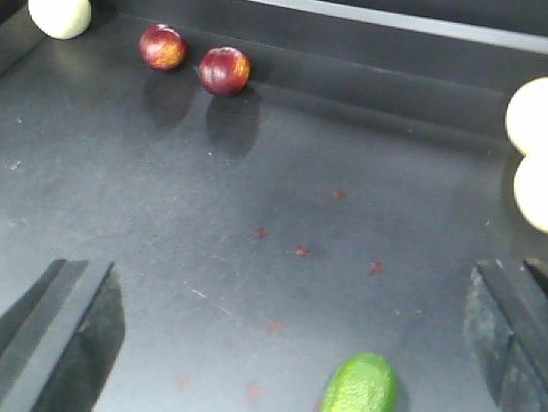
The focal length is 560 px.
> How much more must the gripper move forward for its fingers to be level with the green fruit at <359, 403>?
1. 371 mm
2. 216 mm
2. 216 mm
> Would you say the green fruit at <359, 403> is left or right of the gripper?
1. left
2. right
2. right
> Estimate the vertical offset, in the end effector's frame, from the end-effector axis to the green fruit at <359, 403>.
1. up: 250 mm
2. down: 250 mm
2. down: 250 mm
